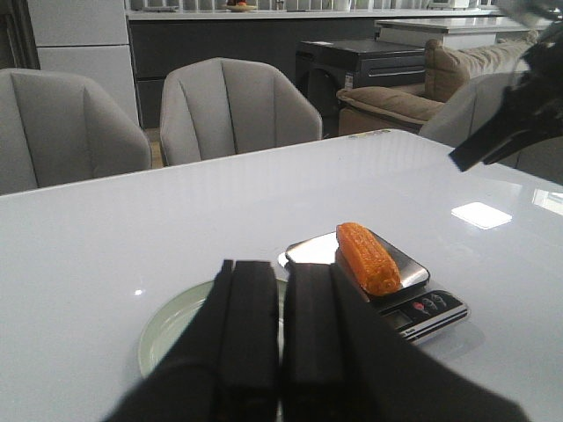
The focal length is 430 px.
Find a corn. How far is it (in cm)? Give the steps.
Position in the image: (374, 268)
Edges: (350, 267), (384, 249)
Size in the image = sqrt((384 - 350)^2 + (267 - 249)^2) = 38 px
Real size: about 4.4 cm
Distance = focal length * real size / size in the image = 430 * 4.4 / 38 = 49.8 cm
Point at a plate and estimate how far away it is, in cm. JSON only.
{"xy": [164, 327], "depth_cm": 46.0}
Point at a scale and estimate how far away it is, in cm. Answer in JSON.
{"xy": [417, 311], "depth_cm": 47.8}
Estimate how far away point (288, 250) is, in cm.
56.0
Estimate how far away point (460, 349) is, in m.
0.459
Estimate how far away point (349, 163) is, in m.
0.953
